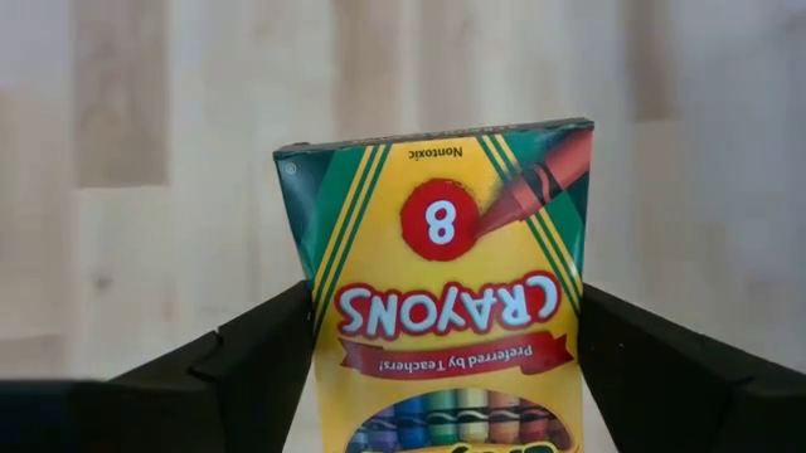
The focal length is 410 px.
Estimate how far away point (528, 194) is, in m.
0.09
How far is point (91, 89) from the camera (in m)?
0.21
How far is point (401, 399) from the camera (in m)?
0.10
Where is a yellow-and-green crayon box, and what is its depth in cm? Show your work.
Location: (443, 290)
Edge pixels: (310, 286), (581, 286)
Apparent span = 581 − 310 = 271 px
Physical span ≈ 6.1 cm
Depth = focal length × physical span / apparent span = 410 × 6.1 / 271 = 9.2 cm
